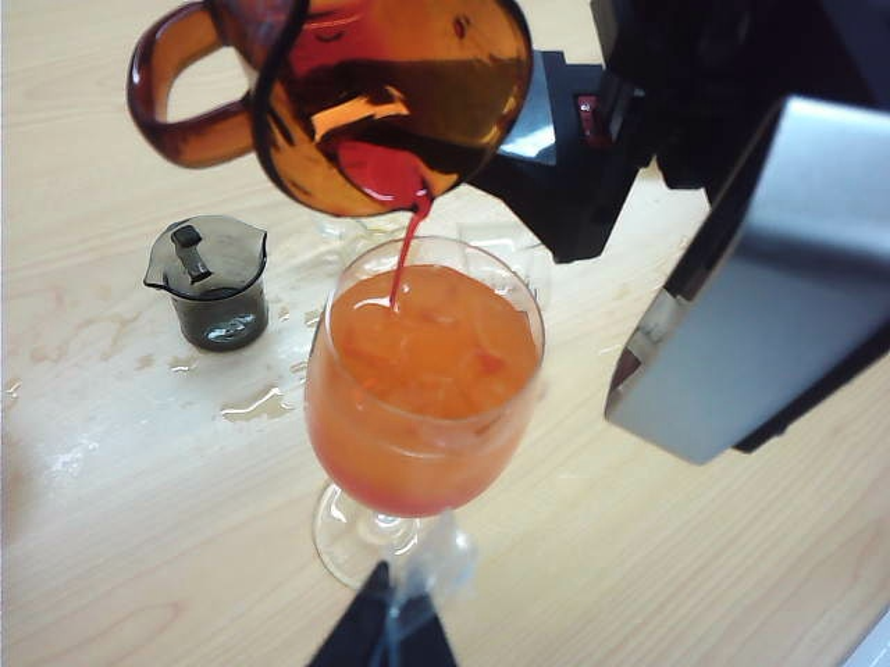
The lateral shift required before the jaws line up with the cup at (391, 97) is 0.006 meters left.
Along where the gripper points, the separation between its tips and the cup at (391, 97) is 0.087 meters.
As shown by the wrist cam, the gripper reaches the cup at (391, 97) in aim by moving up.
